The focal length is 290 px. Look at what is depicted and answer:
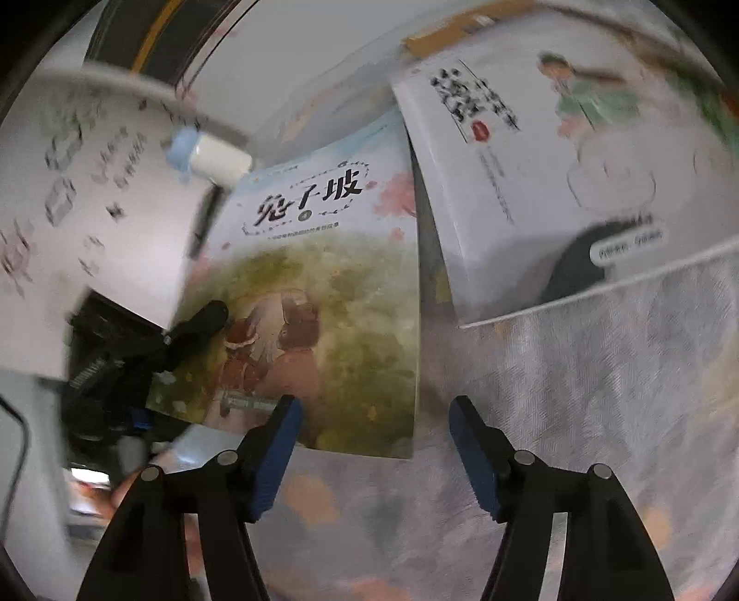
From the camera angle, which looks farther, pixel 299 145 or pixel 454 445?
pixel 299 145

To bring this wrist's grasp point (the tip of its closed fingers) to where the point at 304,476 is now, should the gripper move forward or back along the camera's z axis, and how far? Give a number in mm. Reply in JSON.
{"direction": "forward", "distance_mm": 42}

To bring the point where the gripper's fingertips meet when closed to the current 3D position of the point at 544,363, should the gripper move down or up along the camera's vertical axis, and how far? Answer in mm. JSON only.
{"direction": "up", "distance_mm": 22}

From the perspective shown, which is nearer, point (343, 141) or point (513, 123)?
point (513, 123)

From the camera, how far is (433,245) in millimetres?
137

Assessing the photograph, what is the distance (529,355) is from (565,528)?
0.079 meters

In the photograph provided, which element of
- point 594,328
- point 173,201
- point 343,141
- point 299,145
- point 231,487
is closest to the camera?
point 231,487

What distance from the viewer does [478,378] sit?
0.115 m

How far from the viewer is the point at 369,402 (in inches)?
4.62

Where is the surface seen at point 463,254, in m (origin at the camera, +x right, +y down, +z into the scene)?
(0.040, -0.032, 0.118)

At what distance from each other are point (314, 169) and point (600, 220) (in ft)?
0.650

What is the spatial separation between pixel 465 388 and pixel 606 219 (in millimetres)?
94

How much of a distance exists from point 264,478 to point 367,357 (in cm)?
6.7

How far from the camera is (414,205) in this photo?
0.473ft

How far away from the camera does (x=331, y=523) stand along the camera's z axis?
0.152m

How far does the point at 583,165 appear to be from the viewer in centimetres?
8.2

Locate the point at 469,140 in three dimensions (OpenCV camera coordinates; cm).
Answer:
(5.1, -9.9, 12.2)

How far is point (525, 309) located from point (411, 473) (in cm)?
9.2

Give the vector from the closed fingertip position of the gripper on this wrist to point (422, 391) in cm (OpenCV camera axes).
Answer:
(2.2, -0.7, 0.0)

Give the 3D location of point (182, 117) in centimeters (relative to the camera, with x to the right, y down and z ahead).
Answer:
(-119.6, -131.6, 111.2)

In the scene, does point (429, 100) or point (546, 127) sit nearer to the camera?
point (546, 127)

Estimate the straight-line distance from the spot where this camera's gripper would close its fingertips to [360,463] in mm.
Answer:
43

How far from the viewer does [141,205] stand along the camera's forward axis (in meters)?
0.997

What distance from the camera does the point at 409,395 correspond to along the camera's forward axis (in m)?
0.114

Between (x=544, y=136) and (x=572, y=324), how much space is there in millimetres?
89

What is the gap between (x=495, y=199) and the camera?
0.363 ft

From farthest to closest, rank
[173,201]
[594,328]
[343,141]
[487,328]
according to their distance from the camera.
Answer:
[173,201] → [343,141] → [487,328] → [594,328]
